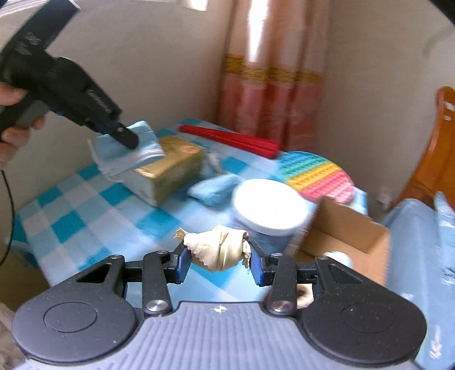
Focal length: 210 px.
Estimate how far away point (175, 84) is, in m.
0.526
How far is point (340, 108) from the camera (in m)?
0.923
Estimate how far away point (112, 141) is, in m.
0.206
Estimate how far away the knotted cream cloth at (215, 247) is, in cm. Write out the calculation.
Physical size ≈ 3.5 cm
Endpoints: (190, 250), (249, 245)
Size in the image = √((249 − 190)² + (250 − 245)²) = 59 px
Depth = focal length × physical size ÷ size in the image = 210 × 3.5 ÷ 59 = 12.5 cm
